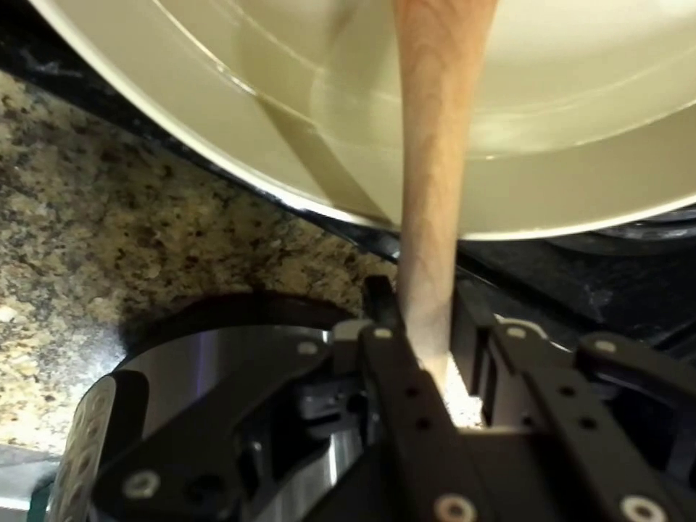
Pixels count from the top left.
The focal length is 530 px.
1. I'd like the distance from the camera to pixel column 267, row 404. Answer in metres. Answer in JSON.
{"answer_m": 0.101}
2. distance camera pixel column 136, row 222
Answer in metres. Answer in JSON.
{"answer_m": 0.306}
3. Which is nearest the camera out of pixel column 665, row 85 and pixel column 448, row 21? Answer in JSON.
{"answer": "pixel column 448, row 21"}
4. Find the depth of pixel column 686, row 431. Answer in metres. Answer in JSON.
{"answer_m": 0.106}
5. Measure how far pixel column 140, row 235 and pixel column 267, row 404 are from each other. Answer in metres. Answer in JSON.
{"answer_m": 0.242}
